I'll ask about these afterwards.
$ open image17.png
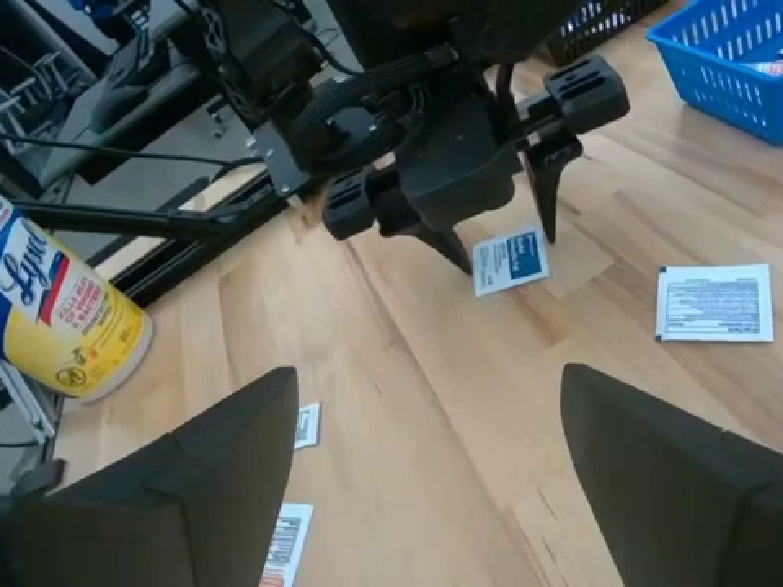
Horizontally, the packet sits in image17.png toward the right.
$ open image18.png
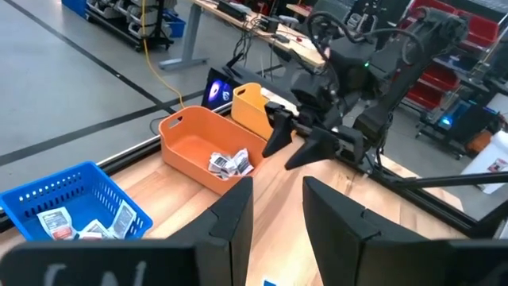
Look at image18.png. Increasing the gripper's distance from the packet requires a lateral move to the right.
